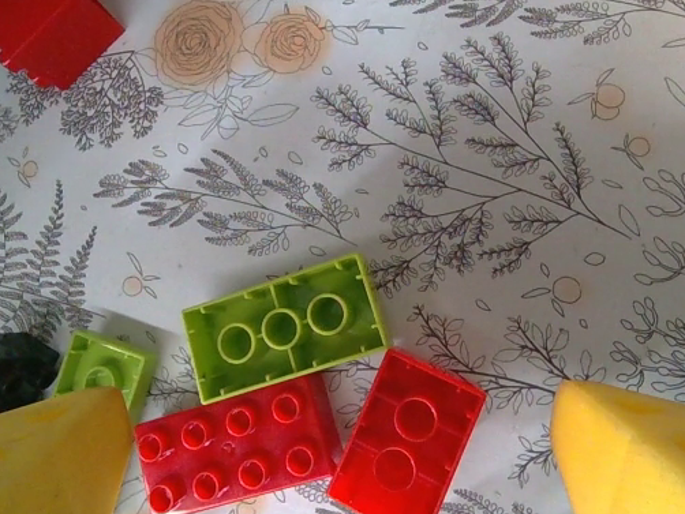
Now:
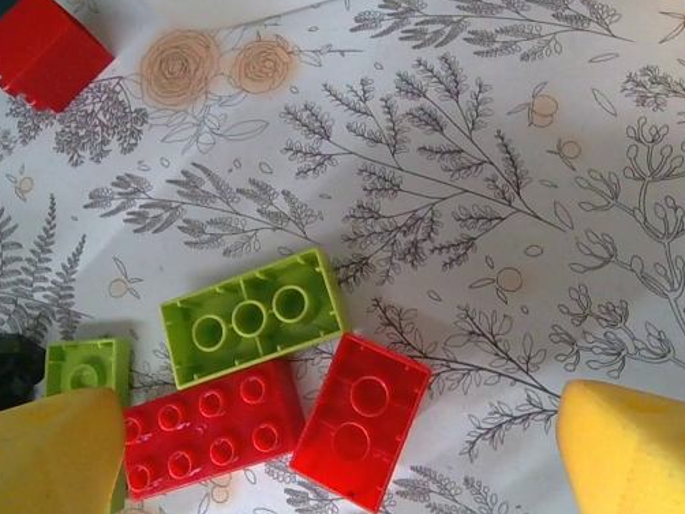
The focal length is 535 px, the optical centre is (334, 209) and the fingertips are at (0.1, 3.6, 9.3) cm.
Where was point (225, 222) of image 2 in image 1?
[250, 217]
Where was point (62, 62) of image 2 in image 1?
[67, 34]
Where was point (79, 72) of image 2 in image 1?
[87, 46]
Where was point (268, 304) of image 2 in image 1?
[302, 314]
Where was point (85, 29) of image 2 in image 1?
out of view
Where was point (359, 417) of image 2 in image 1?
[404, 442]
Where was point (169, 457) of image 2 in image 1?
[194, 478]
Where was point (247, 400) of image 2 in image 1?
[279, 418]
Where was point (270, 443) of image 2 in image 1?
[305, 467]
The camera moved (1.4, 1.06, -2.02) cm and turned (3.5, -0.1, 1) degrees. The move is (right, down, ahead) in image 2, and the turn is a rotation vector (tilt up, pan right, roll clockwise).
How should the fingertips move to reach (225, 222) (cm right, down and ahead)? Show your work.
Same point in image 1: (250, 217)
Lens distortion: small
With the camera's turn undone = (250, 217) rotated by (-3.5, 0.1, -1) degrees = (251, 251)
Parallax in y = 251 − 222 = 29 px
Pixels from centre = 251 − 209 = 42 px
Depth = (focal length × move down − pixels from centre × move ahead) / parallax = (535 × 1.06 − 42 × (-2.02)) / 29 = (567.1 − (-84.84)) / 29 = 651.94 / 29 = 22.5 cm
Right of the camera = (x − centre x) × depth / focal length = (225 − 334) × 22.5 / 535 = -4.6 cm
Down from the camera = (y − centre y) × depth / focal length = (222 − 209) × 22.5 / 535 = 0.5 cm
From the fingertips = (right, down, depth) − fingertips = (-4.6, 0.5, 22.5) − (0.1, 3.6, 9.3) = (-4.7, -3.1, 13.2) cm
Between the fingers? no
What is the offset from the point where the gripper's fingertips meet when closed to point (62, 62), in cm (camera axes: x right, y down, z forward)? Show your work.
Same point in image 1: (67, 34)
Lens distortion: small
With the camera's turn undone = (67, 34) rotated by (-3.5, 0.1, -1) degrees = (70, 74)
Parallax in y = 74 − 62 = 12 px
Pixels from centre = 74 − 209 = -135 px
Depth = (focal length × move down − pixels from centre × move ahead) / parallax = (535 × 1.06 − (-135) × (-2.02)) / 12 = (567.1 − 272.7) / 12 = 294.4 / 12 = 24.5 cm
Right of the camera ≈ -12.6 cm
Down from the camera ≈ -6.8 cm
From the fingertips = (right, down, depth) − fingertips = (-12.6, -6.8, 24.5) − (0.1, 3.6, 9.3) = (-12.7, -10.4, 15.2) cm
Between the fingers? no
